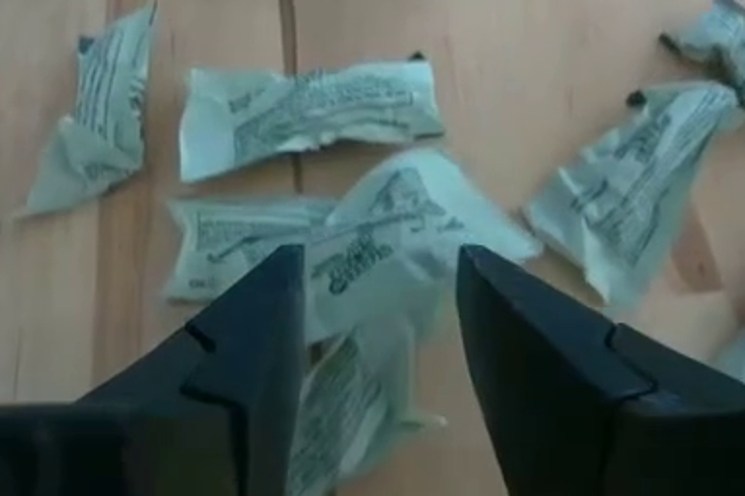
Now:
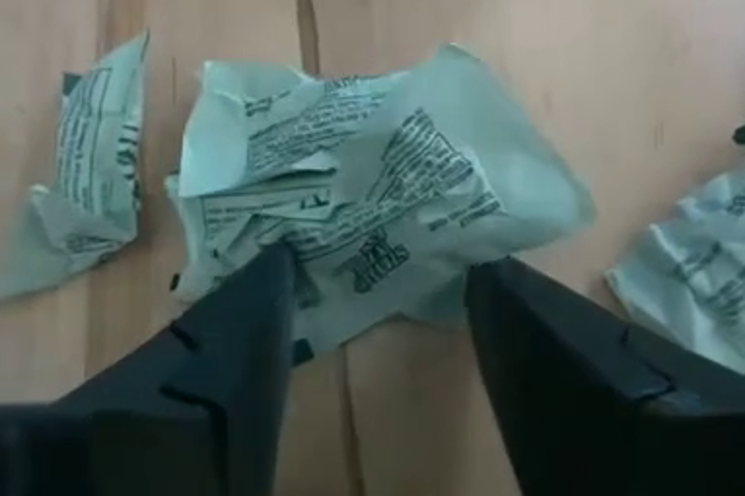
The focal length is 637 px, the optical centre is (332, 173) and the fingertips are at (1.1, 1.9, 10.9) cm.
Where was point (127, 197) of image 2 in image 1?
[135, 134]
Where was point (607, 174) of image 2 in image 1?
[528, 129]
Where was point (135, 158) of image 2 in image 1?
[141, 105]
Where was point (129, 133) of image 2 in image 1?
[137, 84]
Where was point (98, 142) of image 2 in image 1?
[112, 90]
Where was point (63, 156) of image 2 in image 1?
[82, 100]
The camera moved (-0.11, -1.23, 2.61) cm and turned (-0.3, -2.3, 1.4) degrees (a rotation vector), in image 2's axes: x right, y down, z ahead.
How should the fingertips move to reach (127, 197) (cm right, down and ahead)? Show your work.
In image 1: (135, 134)
Lens distortion: small
Corrected for the turn = (135, 134) rotated by (0.3, 2.3, -1.4) degrees = (162, 136)
Parallax in y = 136 − 197 = -61 px
Pixels from centre = 136 − 173 = -37 px
Depth = (focal length × move down − pixels from centre × move ahead) ÷ parallax = (637 × (-1.23) − (-37) × 2.61) ÷ (-61) = (-783.51 − (-96.57)) ÷ (-61) = -686.94 ÷ (-61) = 11.3 cm
Right of the camera = (x − centre x) × depth ÷ focal length = (127 − 332) × 11.3 ÷ 637 = -3.6 cm
Down from the camera = (y − centre y) × depth ÷ focal length = (197 − 173) × 11.3 ÷ 637 = 0.4 cm
From the fingertips = (right, down, depth) − fingertips = (-3.6, 0.4, 11.3) − (1.1, 1.9, 10.9) = (-4.7, -1.5, 0.4) cm
Between the fingers? maybe
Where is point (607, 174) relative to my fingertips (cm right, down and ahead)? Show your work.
In image 1: (528, 129)
Lens distortion: small
Corrected for the turn = (528, 129) rotated by (0.3, 2.3, -1.4) degrees = (555, 120)
Parallax in y = 120 − 174 = -54 px
Pixels from centre = 120 − 173 = -53 px
Depth = (focal length × move down − pixels from centre × move ahead) ÷ parallax = (637 × (-1.23) − (-53) × 2.61) ÷ (-54) = (-783.51 − (-138.33)) ÷ (-54) = -645.18 ÷ (-54) = 11.9 cm
Right of the camera = (x − centre x) × depth ÷ focal length = (607 − 332) × 11.9 ÷ 637 = 5.1 cm
Down from the camera = (y − centre y) × depth ÷ focal length = (174 − 173) × 11.9 ÷ 637 = 0.0 cm
From the fingertips = (right, down, depth) − fingertips = (5.1, 0.0, 11.9) − (1.1, 1.9, 10.9) = (4.0, -1.9, 1.0) cm
Between the fingers? no
